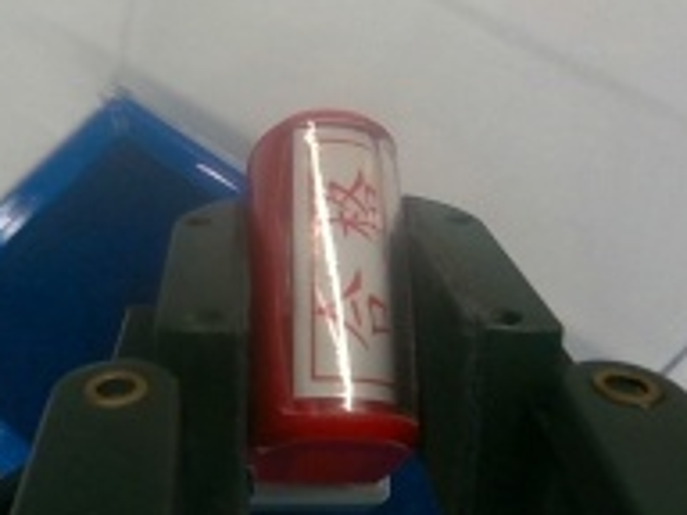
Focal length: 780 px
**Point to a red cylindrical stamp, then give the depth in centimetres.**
(327, 277), 9 cm

